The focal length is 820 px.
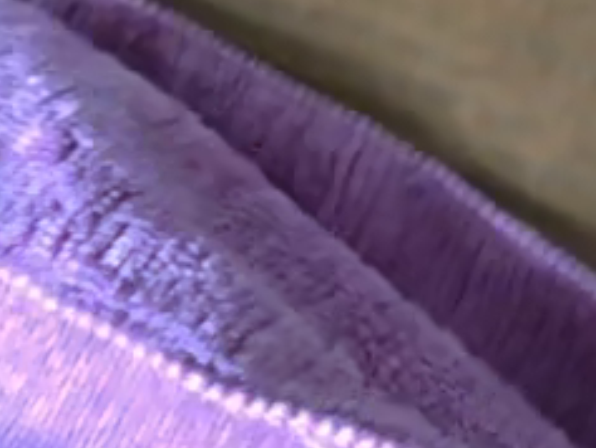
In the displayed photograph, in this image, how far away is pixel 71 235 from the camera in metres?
0.149

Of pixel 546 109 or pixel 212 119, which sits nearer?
pixel 546 109

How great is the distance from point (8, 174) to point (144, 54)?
0.036 m

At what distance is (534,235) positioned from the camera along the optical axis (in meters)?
0.138

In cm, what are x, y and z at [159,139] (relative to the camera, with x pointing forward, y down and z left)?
(15.4, -1.5, 2.3)

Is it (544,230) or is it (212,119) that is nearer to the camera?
(544,230)

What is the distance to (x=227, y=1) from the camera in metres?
0.168

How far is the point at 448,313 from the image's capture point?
0.140 m

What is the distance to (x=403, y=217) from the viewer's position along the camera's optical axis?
0.145 metres

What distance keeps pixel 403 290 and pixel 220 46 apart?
6.0 centimetres

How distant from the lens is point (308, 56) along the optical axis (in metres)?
0.159

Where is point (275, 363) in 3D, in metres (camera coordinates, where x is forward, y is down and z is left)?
(0.132, 0.022, 0.003)

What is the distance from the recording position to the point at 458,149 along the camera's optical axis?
5.72 inches

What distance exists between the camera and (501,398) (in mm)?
130

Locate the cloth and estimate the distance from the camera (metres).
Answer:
(21, 308), 0.169 metres

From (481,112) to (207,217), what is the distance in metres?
0.051

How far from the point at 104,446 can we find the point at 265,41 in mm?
82
